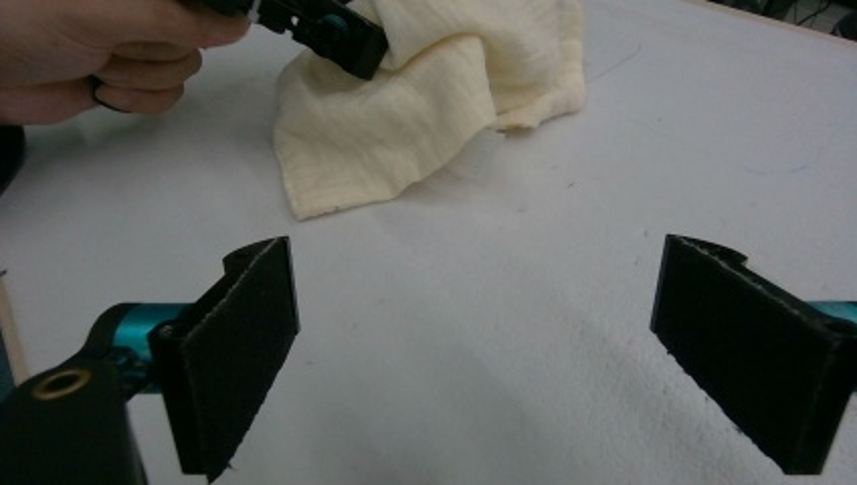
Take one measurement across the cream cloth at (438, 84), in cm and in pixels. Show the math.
True size ≈ 17.8 cm
Endpoints: (275, 122), (580, 52)
Apparent size = √((580 − 275)² + (122 − 52)²) = 313 px
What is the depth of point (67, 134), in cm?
25.4
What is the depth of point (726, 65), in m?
0.30
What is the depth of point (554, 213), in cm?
20.4
